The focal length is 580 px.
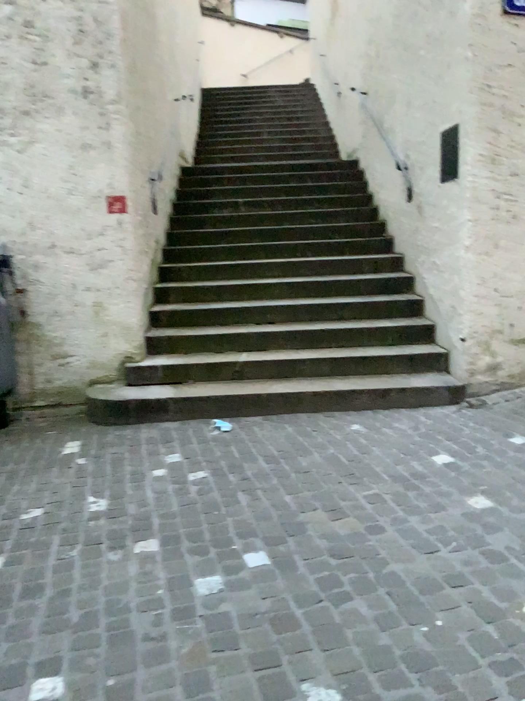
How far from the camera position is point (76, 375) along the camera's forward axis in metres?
4.44

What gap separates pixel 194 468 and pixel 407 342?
7.23 ft

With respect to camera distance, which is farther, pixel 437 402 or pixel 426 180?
pixel 426 180

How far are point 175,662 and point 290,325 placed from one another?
3.23m

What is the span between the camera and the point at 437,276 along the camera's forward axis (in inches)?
184

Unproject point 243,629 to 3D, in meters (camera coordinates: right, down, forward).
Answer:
(-0.06, 0.98, 1.97)

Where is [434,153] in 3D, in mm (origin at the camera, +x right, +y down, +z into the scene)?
(1354, -1477, 4516)

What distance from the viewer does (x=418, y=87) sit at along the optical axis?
185 inches

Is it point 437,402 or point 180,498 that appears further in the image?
point 437,402

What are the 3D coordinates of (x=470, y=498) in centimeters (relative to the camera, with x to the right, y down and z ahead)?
(99, 74, 274)

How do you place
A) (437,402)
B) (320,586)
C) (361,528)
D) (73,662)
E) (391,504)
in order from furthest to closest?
(437,402), (391,504), (361,528), (320,586), (73,662)

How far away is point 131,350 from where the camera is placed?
445cm

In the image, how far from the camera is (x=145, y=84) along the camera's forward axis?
4598mm

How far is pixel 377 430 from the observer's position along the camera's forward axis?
3.67 m

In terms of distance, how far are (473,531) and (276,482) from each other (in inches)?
39.4

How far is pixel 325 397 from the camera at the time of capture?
13.5ft

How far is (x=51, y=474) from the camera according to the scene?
130 inches

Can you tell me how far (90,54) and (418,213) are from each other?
2.87m

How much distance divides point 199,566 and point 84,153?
10.6 ft

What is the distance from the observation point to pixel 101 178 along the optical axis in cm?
432

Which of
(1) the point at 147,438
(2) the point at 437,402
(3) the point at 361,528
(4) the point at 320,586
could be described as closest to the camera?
(4) the point at 320,586

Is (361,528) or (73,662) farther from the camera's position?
(361,528)

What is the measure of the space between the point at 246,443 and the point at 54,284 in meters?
2.01
